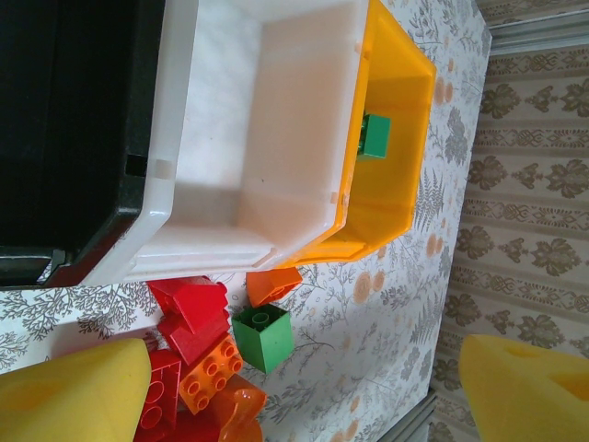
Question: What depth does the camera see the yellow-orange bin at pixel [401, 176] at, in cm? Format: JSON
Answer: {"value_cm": 31.1}

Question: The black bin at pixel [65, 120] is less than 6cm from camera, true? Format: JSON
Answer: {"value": false}

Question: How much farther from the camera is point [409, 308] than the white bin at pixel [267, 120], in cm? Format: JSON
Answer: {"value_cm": 31.1}

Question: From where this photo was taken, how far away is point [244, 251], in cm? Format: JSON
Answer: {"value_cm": 21.4}

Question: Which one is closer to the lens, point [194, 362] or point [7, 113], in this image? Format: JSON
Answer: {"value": "point [7, 113]"}

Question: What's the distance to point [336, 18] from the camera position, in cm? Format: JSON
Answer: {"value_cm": 21.2}

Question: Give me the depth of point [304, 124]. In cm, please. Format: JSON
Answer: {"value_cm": 22.8}

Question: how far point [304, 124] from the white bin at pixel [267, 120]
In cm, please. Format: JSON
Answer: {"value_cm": 3.3}

